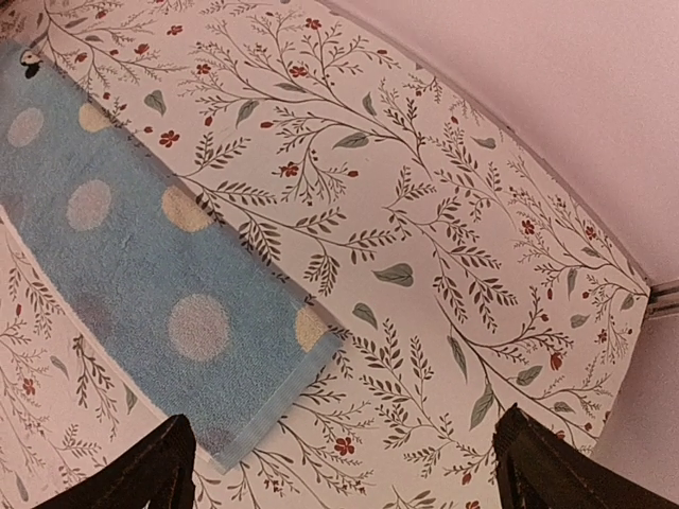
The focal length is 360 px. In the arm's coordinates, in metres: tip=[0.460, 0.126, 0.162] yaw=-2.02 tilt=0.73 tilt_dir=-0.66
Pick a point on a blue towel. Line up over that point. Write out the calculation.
Blue towel: at (215, 341)
Going straight down, the gripper lands at: (305, 386)
Offset right in the picture ~ -0.062 m
Offset up in the picture ~ 0.030 m
Picture right, in the arm's axes = (cos(yaw), sin(yaw)) = (cos(-2.02), sin(-2.02)) = (-0.434, -0.901)
Picture up, in the arm's axes = (-sin(yaw), cos(yaw)) = (0.901, -0.434)
Move = offset right * picture right + offset up * picture up = -0.062 * (-0.434, -0.901) + 0.030 * (0.901, -0.434) = (0.054, 0.043) m
Target = tip + move = (0.460, 0.126) + (0.054, 0.043) = (0.514, 0.169) m
Distance to move = sqrt(0.054**2 + 0.043**2) = 0.069 m
Lined up already (within 0.02 m)? 0.069 >= 0.02, so no
